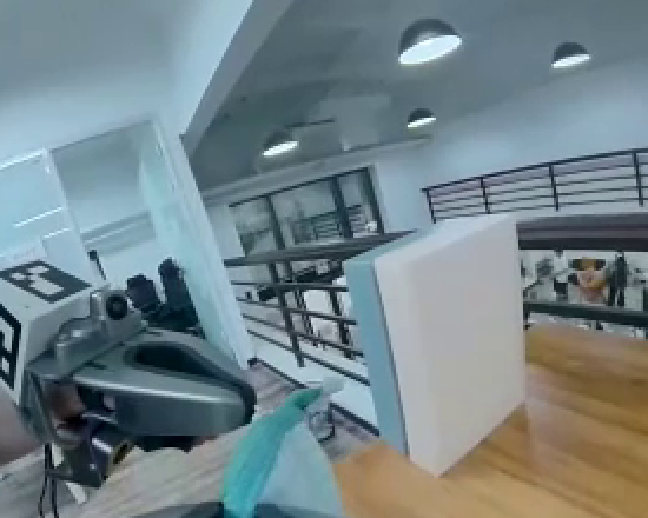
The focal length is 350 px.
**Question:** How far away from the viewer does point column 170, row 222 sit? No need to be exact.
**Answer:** 335 centimetres.

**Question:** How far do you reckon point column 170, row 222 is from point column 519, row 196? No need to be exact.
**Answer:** 563 centimetres.

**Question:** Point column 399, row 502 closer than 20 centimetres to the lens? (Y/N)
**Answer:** N.

